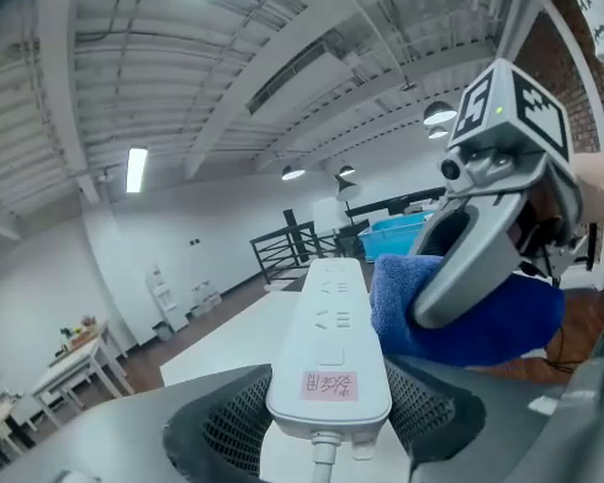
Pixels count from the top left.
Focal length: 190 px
depth at the spot at pixel (354, 147):
4.888 m
depth at the blue cloth near (469, 318):
0.084 m
depth at the power strip near (329, 343):
0.099 m
